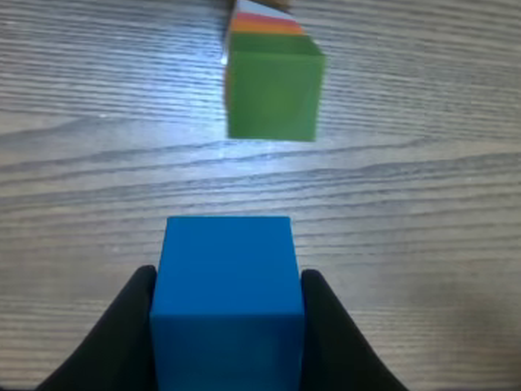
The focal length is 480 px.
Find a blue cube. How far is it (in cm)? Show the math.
Pixel: (229, 311)
Endpoints: (151, 311), (303, 311)
Apparent size = 303 - 151 = 152 px
Actual size ≈ 2.5 cm
Depth = focal length * actual size / apparent size = 480 * 2.5 / 152 = 7.9 cm
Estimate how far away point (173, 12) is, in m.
0.222
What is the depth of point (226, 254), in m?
0.090
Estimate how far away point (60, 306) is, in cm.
29.3
